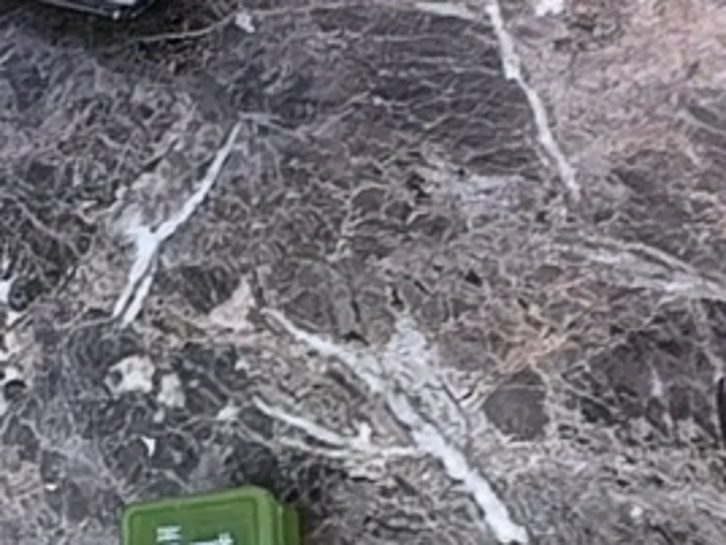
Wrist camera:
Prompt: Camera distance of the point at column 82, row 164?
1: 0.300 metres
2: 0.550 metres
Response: 1: 0.300 metres

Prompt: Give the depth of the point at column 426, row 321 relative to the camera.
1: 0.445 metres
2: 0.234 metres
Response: 2: 0.234 metres

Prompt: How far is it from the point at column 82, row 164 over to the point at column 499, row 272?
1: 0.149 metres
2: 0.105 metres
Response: 1: 0.149 metres

